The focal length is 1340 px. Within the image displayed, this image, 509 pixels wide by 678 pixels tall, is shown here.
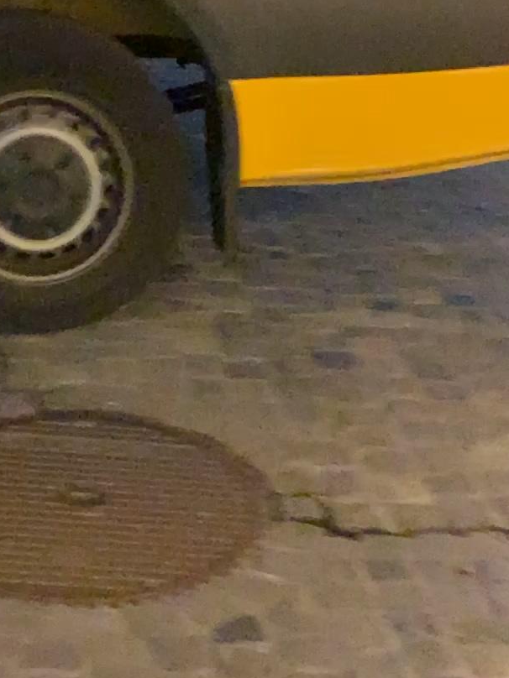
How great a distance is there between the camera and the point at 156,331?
3.23 m

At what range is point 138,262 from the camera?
3.21 m

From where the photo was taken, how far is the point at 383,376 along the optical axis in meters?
3.10

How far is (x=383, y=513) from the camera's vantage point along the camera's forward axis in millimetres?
2546

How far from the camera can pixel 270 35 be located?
315cm

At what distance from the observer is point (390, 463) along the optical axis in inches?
108

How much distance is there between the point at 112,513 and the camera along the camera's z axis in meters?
2.48

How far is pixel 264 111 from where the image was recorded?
126 inches

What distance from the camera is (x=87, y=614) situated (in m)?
2.16
